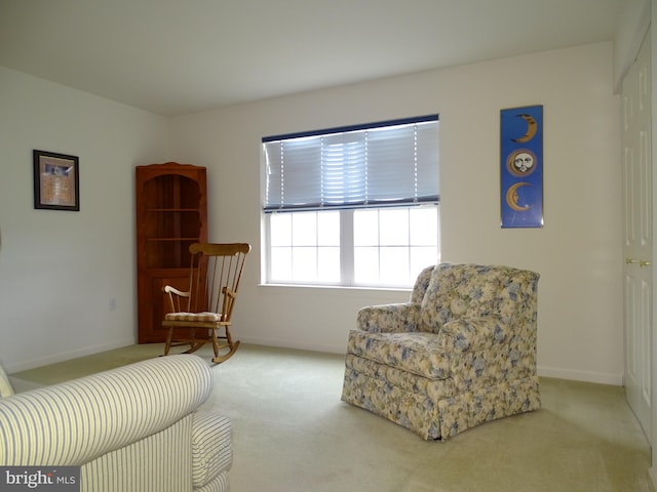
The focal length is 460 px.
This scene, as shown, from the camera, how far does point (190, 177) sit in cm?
480

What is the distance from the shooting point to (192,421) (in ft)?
4.07

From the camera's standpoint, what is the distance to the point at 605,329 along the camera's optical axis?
10.8ft

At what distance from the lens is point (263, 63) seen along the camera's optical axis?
367 centimetres

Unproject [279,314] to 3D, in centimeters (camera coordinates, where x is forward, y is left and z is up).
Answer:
(454, 48, -68)

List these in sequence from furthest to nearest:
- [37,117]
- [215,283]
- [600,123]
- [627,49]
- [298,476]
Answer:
[215,283], [37,117], [600,123], [627,49], [298,476]

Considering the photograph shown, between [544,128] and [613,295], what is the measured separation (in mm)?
1318

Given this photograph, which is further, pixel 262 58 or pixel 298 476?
pixel 262 58

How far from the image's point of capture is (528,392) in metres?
2.68

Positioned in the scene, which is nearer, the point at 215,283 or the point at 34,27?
the point at 34,27

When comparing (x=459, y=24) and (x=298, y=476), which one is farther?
(x=459, y=24)

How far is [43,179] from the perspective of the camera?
12.9ft

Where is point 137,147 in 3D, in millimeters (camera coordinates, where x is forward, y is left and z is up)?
(4828, 2012, 1041)

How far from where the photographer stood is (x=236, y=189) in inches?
189

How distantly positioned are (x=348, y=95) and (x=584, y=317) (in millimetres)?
2694

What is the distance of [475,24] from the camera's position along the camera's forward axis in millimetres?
3025

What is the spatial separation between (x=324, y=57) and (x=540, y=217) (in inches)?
81.1

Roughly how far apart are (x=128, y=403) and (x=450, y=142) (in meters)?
3.39

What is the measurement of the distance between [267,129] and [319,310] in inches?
74.1

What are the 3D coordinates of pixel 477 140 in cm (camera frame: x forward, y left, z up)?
(369, -120, 85)

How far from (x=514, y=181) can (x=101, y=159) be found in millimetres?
3764

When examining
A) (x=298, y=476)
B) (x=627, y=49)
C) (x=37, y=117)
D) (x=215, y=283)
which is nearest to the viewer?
(x=298, y=476)

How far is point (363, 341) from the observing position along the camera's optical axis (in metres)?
2.71
